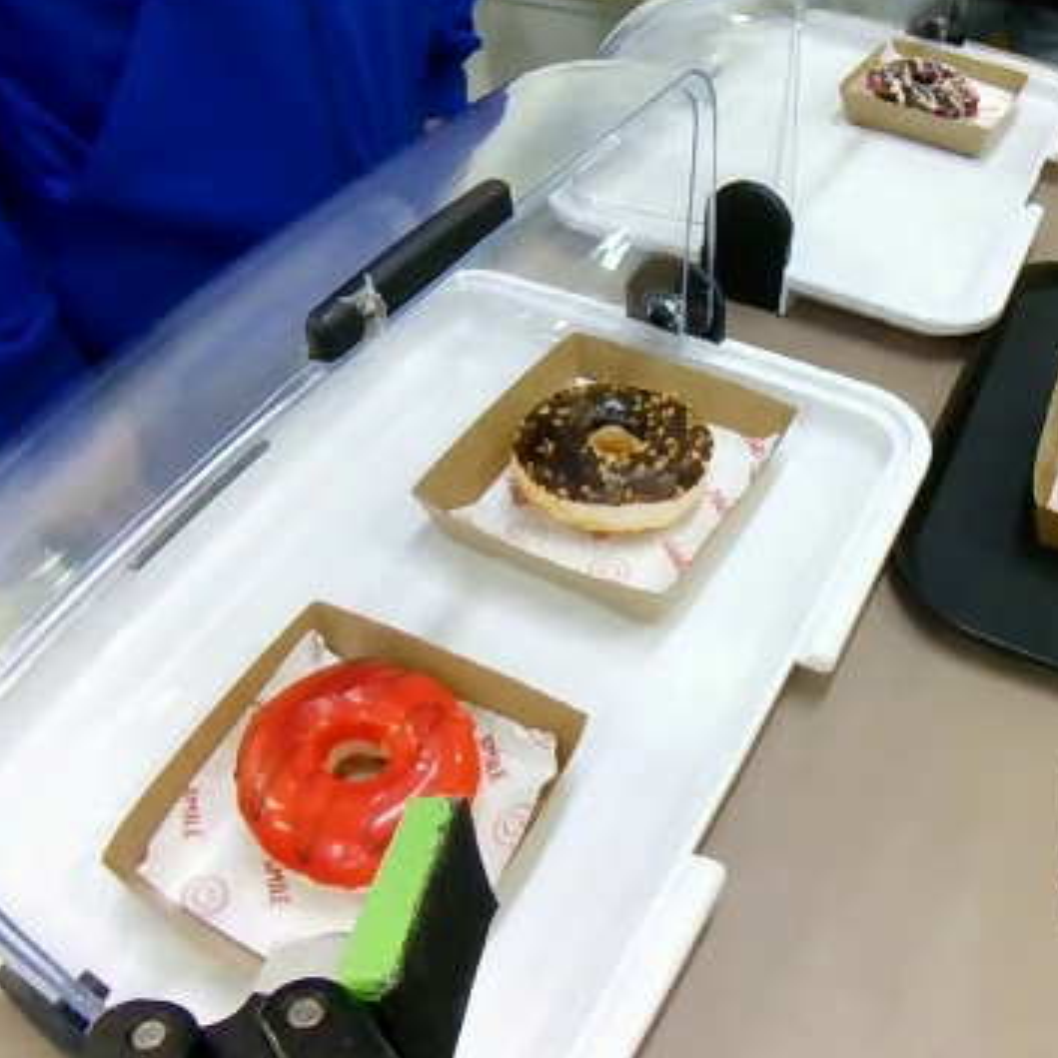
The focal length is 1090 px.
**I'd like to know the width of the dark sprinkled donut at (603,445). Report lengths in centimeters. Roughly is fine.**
Just about 9 cm.

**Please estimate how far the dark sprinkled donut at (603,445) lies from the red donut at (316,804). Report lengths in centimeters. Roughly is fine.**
approx 22 cm

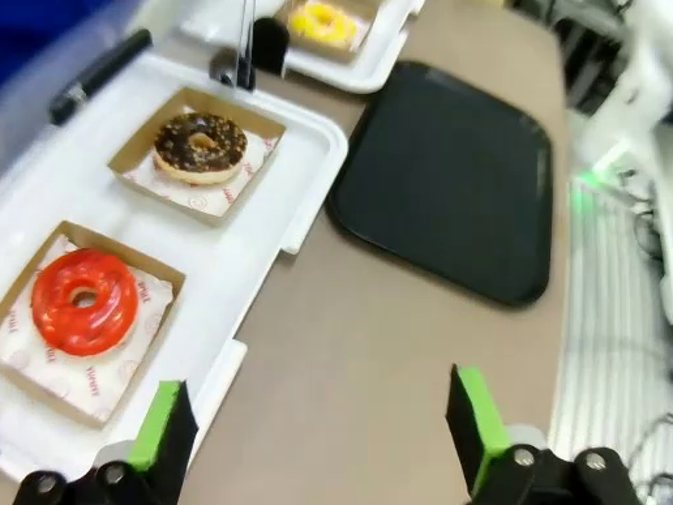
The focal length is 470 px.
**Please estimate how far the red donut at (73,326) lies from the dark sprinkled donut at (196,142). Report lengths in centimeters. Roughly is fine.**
approx 22 cm

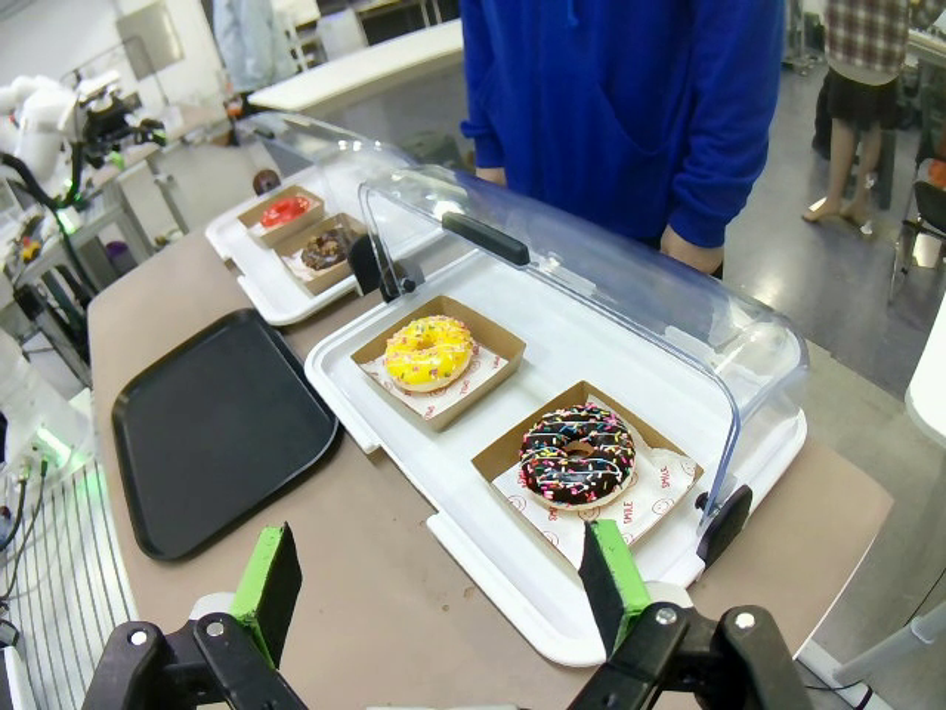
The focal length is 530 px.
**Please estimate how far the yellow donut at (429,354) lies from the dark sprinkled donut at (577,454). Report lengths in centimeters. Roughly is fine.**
approx 19 cm

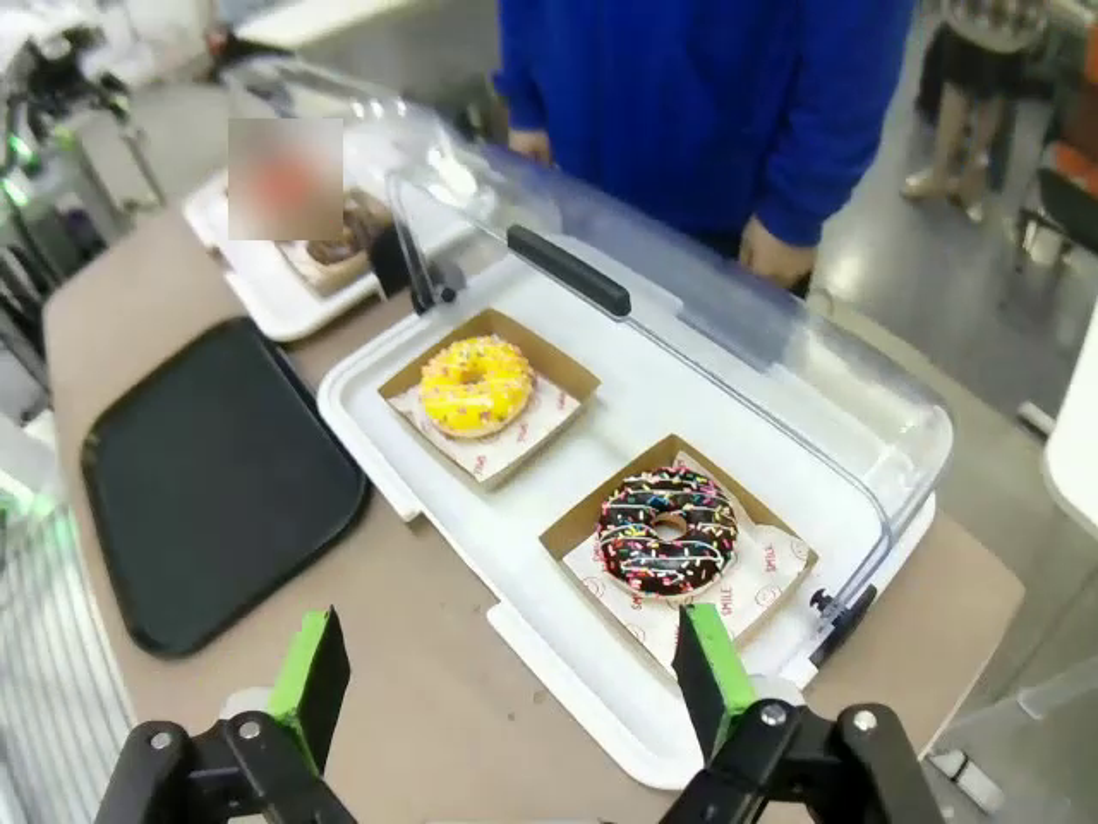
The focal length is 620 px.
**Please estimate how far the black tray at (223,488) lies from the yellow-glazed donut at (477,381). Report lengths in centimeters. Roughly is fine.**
approx 26 cm

